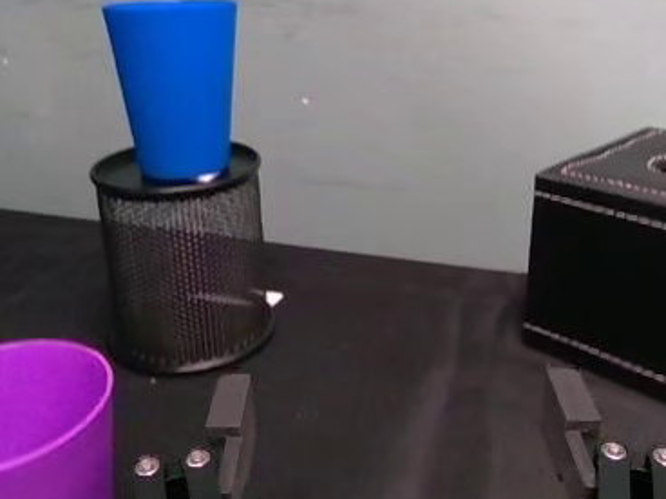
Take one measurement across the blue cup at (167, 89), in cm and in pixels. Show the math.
Actual size ≈ 5.1 cm
Edge pixels: (122, 89), (232, 89)
Size in pixels = 232 - 122 = 110 px
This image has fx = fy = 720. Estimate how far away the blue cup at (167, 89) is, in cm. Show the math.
Depth = focal length · actual size / size in pixels = 720 · 5.1 / 110 = 33.4 cm
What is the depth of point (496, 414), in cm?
32.1
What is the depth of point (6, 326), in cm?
40.3
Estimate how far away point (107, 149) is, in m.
0.889
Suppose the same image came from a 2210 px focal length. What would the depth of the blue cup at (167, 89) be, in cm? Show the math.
Depth = focal length · actual size / size in pixels = 2210 · 5.1 / 110 = 102.5 cm
